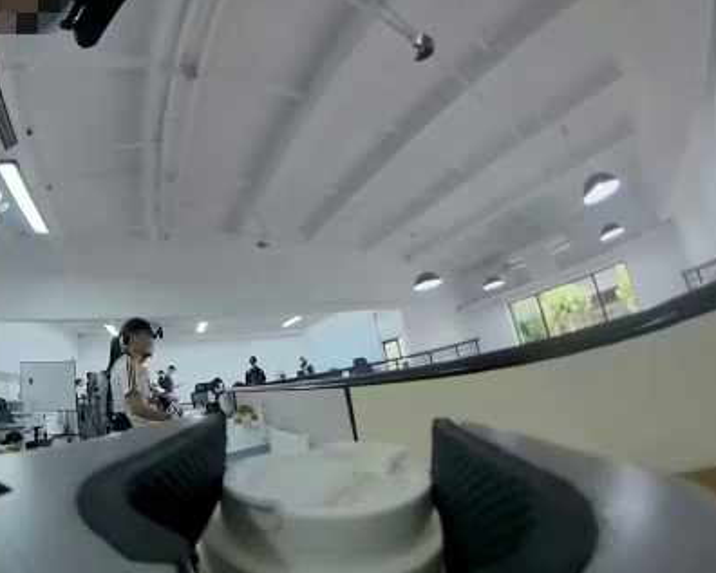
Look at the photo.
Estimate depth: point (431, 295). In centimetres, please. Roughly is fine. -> 591 cm
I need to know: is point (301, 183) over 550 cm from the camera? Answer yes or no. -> No
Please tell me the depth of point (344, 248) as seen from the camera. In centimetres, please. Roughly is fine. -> 526 cm
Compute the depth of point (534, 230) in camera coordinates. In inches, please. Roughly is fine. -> 212 in
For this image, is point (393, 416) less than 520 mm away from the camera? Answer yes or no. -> No
